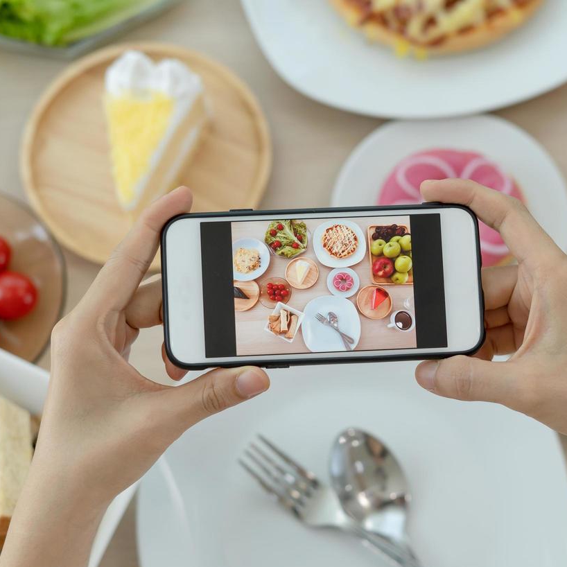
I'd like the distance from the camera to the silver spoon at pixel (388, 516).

~56.7 cm.

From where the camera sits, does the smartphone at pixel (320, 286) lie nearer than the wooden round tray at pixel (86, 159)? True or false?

True.

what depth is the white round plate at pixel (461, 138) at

~65.7 cm.

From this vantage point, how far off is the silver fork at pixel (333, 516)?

~56.4 cm.

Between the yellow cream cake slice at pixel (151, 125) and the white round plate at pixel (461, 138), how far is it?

~19.6 cm.

